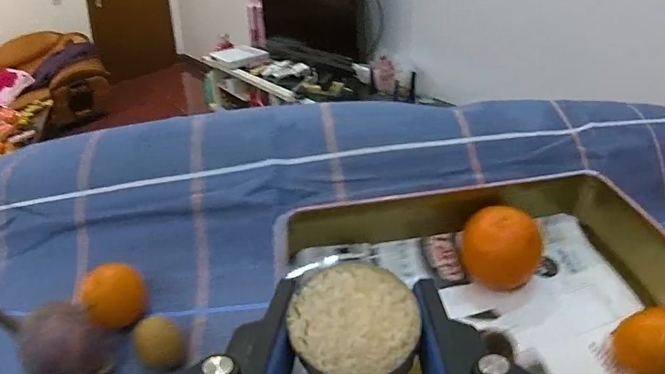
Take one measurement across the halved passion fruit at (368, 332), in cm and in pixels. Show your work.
True size ≈ 3.3 cm
Endpoints: (288, 310), (416, 346)
Size in pixels = √((416 - 288)² + (346 - 310)²) = 133 px
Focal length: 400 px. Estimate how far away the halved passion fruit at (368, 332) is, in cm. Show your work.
Depth = focal length × true size / size in pixels = 400 × 3.3 / 133 = 9.9 cm
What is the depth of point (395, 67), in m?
1.460
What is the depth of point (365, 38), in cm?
146.0
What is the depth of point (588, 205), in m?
0.236
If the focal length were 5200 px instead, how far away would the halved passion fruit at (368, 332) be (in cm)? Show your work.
Depth = focal length × true size / size in pixels = 5200 × 3.3 / 133 = 129.0 cm
